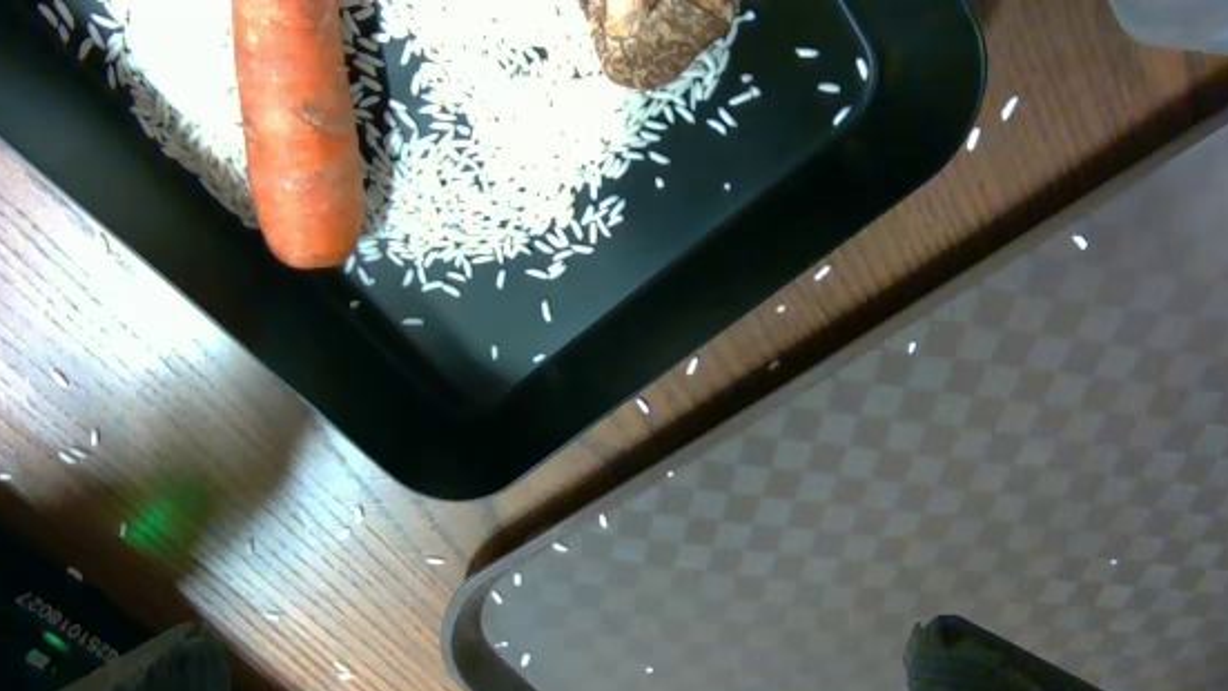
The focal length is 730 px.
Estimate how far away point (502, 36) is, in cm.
19.1
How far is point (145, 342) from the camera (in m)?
0.23
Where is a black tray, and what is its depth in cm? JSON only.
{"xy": [457, 415], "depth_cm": 24.2}
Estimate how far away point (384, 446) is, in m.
0.21
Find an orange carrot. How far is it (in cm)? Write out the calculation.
Location: (299, 114)
Edge pixels: (246, 137), (353, 125)
Size in the image = √((353 - 246)² + (137 - 125)²) = 108 px
True size ≈ 2.6 cm
Depth = focal length × true size / size in the image = 730 × 2.6 / 108 = 17.6 cm
